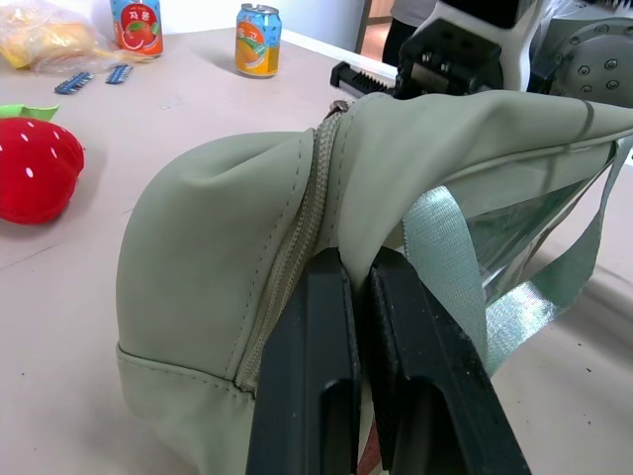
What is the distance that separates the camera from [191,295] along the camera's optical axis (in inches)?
4.43

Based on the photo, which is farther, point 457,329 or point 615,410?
point 615,410

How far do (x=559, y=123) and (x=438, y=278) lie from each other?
0.07 m

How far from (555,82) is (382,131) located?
0.18m

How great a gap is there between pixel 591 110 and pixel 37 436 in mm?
253

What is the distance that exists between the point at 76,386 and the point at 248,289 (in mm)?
135

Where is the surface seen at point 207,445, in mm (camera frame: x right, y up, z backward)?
(-35, -68, -124)

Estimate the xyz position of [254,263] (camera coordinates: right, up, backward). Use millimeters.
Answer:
(-17, -8, -109)

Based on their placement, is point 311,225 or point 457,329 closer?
point 457,329

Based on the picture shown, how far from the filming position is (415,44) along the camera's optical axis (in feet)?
0.59

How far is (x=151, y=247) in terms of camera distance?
0.358 feet

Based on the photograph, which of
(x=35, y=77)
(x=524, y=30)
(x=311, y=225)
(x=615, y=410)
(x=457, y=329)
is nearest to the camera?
(x=457, y=329)

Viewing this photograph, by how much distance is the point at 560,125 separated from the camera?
0.12 meters

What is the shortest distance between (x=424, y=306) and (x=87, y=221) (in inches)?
10.99

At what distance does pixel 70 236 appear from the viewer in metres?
0.27

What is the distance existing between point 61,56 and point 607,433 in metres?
0.61

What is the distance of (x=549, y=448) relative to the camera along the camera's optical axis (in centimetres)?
20.0

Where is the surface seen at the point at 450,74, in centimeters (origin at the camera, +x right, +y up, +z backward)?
(5.9, 7.1, -17.2)

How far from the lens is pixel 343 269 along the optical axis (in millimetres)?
86

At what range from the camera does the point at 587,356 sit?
255mm

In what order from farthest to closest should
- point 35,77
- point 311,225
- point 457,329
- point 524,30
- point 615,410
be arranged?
point 35,77 → point 615,410 → point 524,30 → point 311,225 → point 457,329

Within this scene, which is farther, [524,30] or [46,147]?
[46,147]

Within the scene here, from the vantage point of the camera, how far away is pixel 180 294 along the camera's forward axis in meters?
0.11
